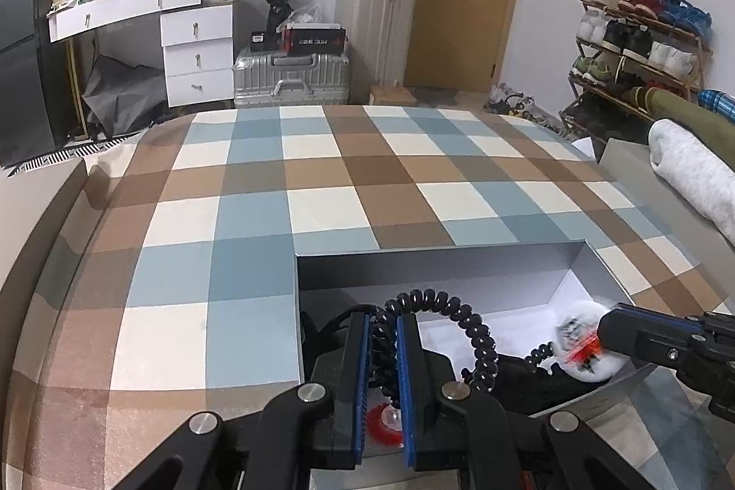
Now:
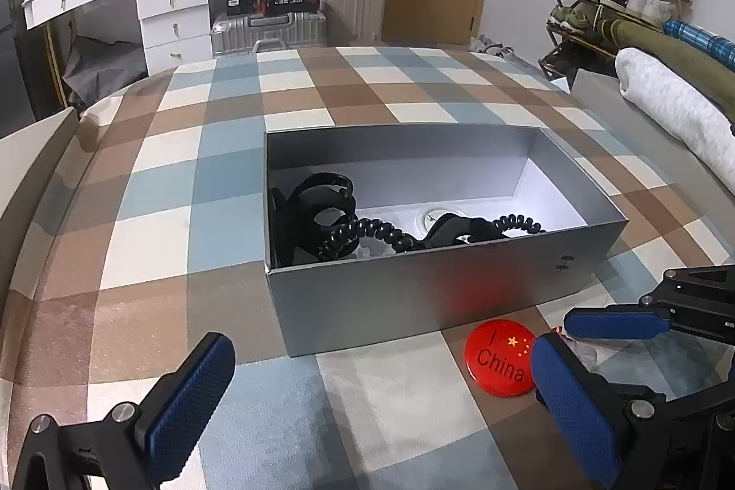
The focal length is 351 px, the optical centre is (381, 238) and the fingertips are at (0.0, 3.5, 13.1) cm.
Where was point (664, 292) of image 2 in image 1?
[700, 419]
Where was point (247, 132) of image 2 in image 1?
[269, 210]
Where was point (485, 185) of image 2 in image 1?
[522, 295]
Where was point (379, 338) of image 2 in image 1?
[408, 477]
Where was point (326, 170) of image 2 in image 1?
[362, 297]
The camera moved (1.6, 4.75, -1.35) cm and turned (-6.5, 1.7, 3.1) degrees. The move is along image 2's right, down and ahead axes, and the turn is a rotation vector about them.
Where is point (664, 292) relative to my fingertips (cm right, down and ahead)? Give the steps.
Match in image 1: (700, 419)
Lens distortion: too large to triangulate
Estimated depth ≈ 13.9 cm
Right of the camera ≈ 15.0 cm
Down from the camera ≈ 2.8 cm
From the fingertips = (right, down, depth) − fingertips = (15.0, 2.8, 13.9) − (0.0, 3.5, 13.1) = (15.0, -0.7, 0.8) cm
Between the fingers? no
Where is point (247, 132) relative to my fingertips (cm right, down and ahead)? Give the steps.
Match in image 1: (269, 210)
Lens distortion: too large to triangulate
Estimated depth ≈ 29.3 cm
Right of the camera ≈ -12.2 cm
Down from the camera ≈ -9.7 cm
From the fingertips = (right, down, depth) − fingertips = (-12.2, -9.7, 29.3) − (0.0, 3.5, 13.1) = (-12.2, -13.2, 16.2) cm
Between the fingers? no
